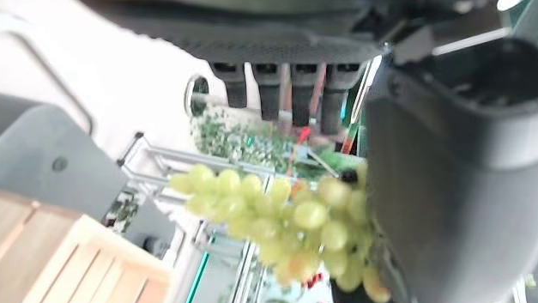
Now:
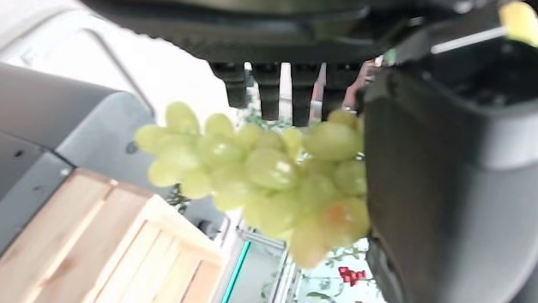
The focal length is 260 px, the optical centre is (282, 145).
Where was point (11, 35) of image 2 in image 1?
out of view
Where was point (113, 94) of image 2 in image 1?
[35, 108]
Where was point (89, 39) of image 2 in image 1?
[14, 43]
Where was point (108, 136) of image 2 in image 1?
[30, 153]
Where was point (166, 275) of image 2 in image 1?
[108, 299]
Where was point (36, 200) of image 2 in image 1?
out of view
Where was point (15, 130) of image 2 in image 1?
out of view
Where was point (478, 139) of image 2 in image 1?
on the gripper
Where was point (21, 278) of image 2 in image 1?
out of view
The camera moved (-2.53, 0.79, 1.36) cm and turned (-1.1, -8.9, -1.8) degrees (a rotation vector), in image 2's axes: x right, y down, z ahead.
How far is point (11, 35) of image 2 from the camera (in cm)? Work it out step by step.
Match in image 1: out of view, so can't triangulate
Depth by eye ≈ 57.3 cm
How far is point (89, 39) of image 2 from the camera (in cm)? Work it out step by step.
Match in image 1: (14, 43)
Lens distortion: small
Without the rotation = (14, 43) rotated by (1.1, 8.9, 1.8) degrees = (88, 44)
Parallax in y = 44 - 39 = 5 px, too small to triangulate
Depth by eye ≈ 72.1 cm
